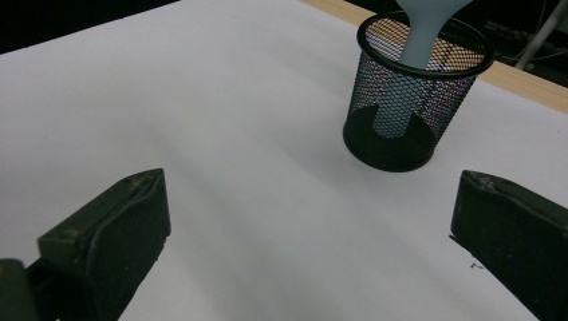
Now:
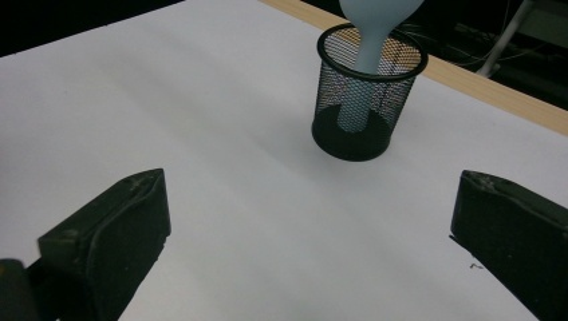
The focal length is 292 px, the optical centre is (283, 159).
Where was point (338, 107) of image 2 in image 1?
[374, 109]
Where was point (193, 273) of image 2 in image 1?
[206, 299]
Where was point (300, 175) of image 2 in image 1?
[330, 186]
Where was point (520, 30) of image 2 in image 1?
[559, 27]
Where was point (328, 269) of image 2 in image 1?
[365, 302]
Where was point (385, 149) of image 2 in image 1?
[428, 159]
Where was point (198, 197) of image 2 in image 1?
[214, 207]
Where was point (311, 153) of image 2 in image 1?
[341, 160]
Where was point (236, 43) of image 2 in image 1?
[258, 36]
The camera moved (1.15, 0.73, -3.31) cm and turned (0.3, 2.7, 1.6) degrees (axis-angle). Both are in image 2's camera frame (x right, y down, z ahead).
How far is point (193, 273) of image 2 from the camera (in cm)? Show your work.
In image 1: (206, 299)
Lens distortion: small
Corrected for the turn = (206, 299) rotated by (-0.3, -2.7, -1.6) degrees = (195, 305)
Shift in y = 305 - 273 = 32 px
Pixels from centre = 305 - 159 = 146 px
Depth = (focal length * move down - pixels from centre * move ahead) / shift = (292 * 0.73 - 146 * (-3.31)) / 32 = (213.16 - (-483.26)) / 32 = 696.42 / 32 = 21.8 cm
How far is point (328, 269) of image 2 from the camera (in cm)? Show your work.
In image 1: (365, 302)
Lens distortion: small
Corrected for the turn = (365, 302) rotated by (-0.3, -2.7, -1.6) degrees = (354, 300)
Shift in y = 300 - 269 = 31 px
Pixels from centre = 300 - 159 = 141 px
Depth = (focal length * move down - pixels from centre * move ahead) / shift = (292 * 0.73 - 141 * (-3.31)) / 31 = (213.16 - (-466.71)) / 31 = 679.87 / 31 = 21.9 cm
